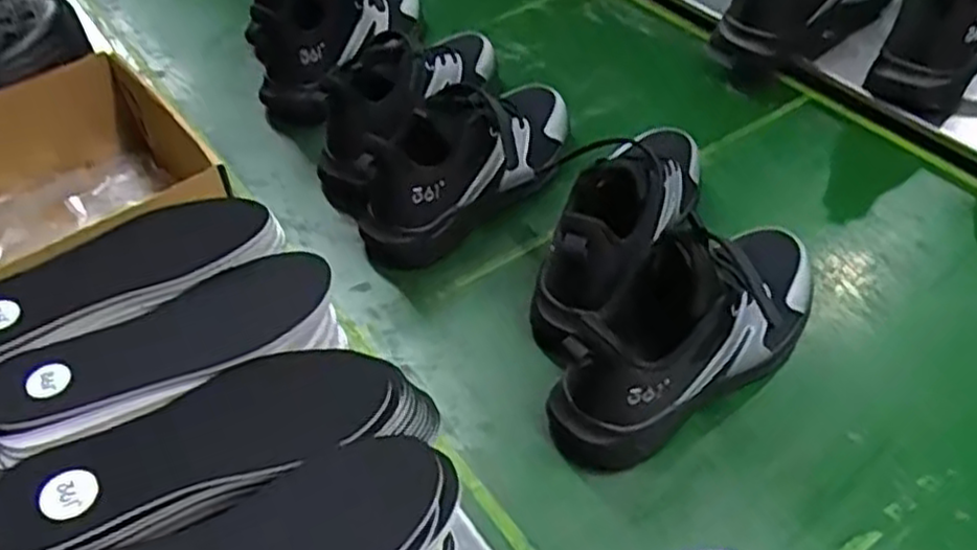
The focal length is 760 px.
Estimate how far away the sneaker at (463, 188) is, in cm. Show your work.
Edges: (360, 235), (559, 93)
Real size across the view ≈ 22.1 cm
Size in pixels = √((559 − 360)² + (235 − 93)²) = 244 px
Depth = focal length × real size / size in pixels = 760 × 22.1 / 244 = 68.8 cm
